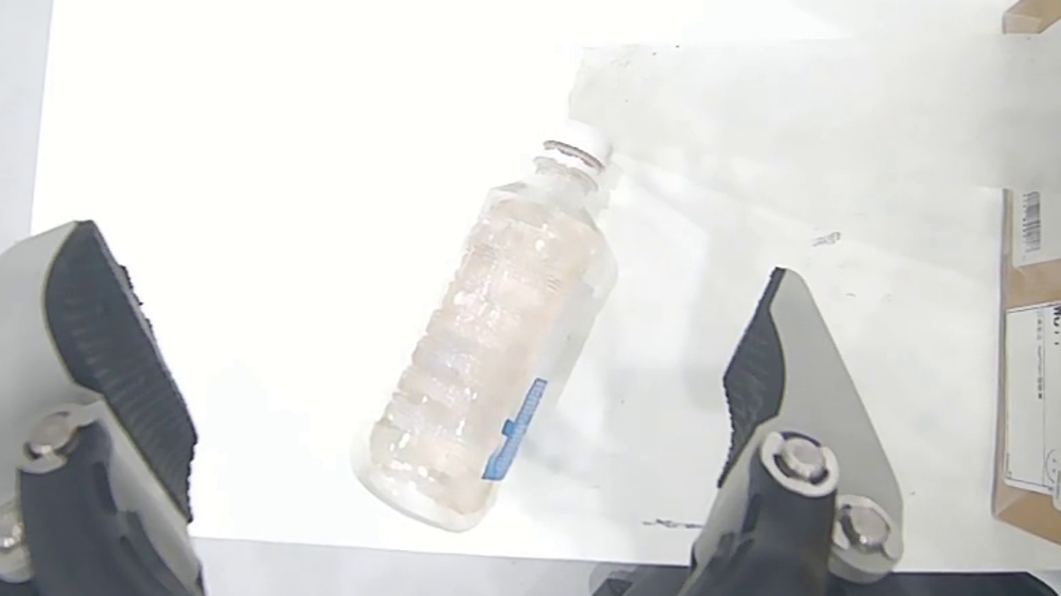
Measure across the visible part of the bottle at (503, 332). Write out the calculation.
Real span ≈ 18.8 cm
Edge pixels: (413, 515), (602, 135)
Apparent span = √((602 − 413)² + (515 − 135)²) = 424 px
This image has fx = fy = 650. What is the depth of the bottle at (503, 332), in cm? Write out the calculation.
Distance = focal length × real span ÷ apparent span = 650 × 18.8 ÷ 424 = 28.8 cm
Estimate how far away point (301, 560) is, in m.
0.922
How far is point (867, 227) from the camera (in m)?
0.296
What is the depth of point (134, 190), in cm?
36.7
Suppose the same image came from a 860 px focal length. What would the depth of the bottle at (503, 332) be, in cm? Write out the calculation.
Distance = focal length × real span ÷ apparent span = 860 × 18.8 ÷ 424 = 38.1 cm
